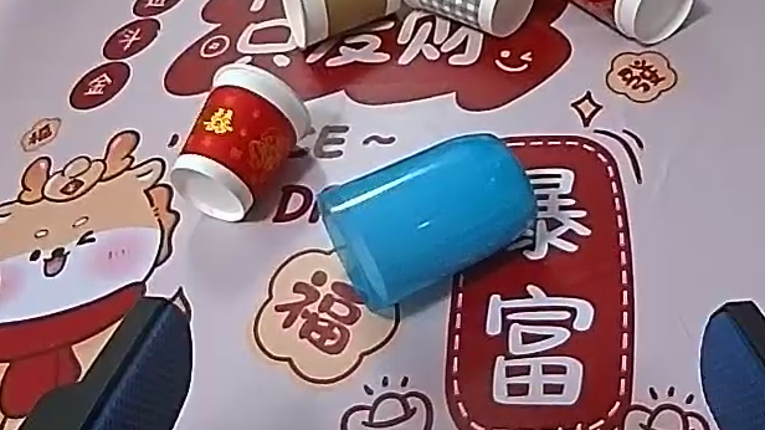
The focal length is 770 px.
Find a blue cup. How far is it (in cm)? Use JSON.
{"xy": [443, 208], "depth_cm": 38.6}
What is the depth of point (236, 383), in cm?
37.8
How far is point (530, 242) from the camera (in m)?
0.428
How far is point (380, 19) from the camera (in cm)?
62.2
